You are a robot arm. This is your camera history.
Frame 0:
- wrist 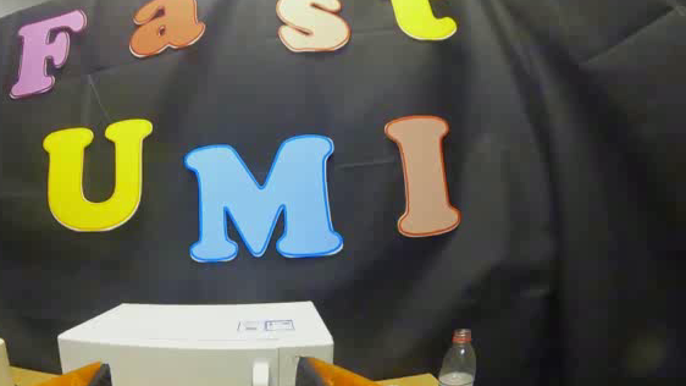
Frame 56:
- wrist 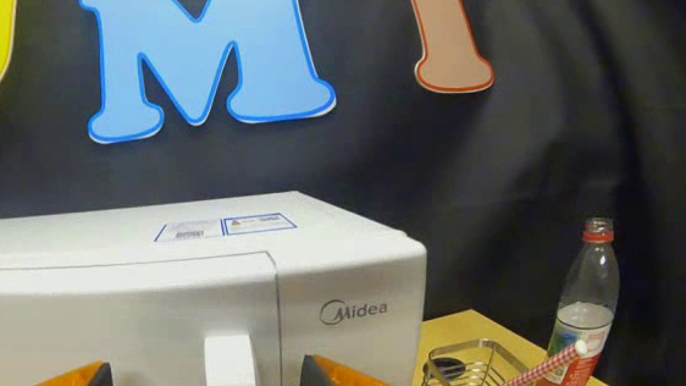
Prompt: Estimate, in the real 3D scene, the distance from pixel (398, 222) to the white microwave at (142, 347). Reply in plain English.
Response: In the real scene, pixel (398, 222) and the white microwave at (142, 347) are separated by 17.1 inches, point to point.

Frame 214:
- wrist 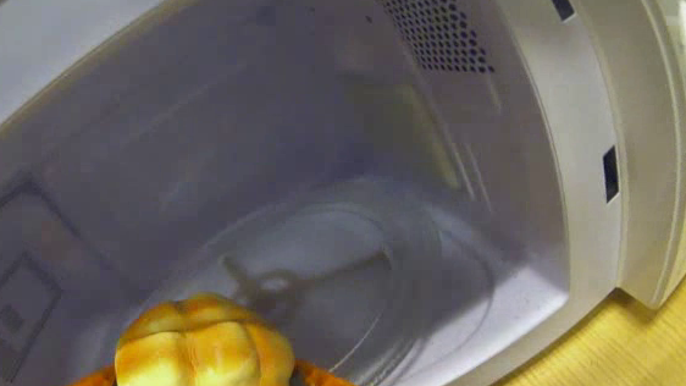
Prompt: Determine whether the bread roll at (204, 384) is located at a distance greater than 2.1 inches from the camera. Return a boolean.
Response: true

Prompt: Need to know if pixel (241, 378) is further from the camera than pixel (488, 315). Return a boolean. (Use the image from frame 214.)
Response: false

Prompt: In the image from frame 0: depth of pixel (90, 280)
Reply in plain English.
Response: Along the camera's viewing axis, pixel (90, 280) is 30.5 inches out.

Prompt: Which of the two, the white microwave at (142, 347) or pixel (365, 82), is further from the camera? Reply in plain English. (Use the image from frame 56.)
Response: Comparing pixel (365, 82) and the white microwave at (142, 347), the more distant object is pixel (365, 82).

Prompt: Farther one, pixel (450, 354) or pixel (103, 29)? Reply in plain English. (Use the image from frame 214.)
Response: Of the two, pixel (450, 354) and pixel (103, 29), the farther is pixel (450, 354).

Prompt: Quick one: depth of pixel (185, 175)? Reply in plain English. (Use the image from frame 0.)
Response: Seen from the camera, pixel (185, 175) lies at a depth of 33.3 inches.

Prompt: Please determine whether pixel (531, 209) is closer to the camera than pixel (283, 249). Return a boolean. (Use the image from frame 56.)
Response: false

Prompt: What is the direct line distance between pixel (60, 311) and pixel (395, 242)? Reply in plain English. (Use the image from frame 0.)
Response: The segment joining pixel (60, 311) and pixel (395, 242) has a length of 32.2 inches.

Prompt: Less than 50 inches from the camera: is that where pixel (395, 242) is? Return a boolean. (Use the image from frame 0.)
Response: true

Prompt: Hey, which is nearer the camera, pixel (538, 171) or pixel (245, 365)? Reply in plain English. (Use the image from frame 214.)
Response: Between pixel (538, 171) and pixel (245, 365), the one that comes first in depth is pixel (245, 365).

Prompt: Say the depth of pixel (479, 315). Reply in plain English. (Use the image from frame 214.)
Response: The range from the camera to pixel (479, 315) is 6.7 inches.

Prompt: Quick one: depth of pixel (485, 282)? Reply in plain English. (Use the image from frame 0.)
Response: In camera coordinates, pixel (485, 282) has a depth of 34.0 inches.

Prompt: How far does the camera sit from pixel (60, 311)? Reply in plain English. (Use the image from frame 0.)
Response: Pixel (60, 311) is at a depth of 29.4 inches.

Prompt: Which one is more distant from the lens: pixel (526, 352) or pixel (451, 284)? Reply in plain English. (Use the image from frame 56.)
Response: Between pixel (526, 352) and pixel (451, 284), the object deeper in the scene is pixel (451, 284).

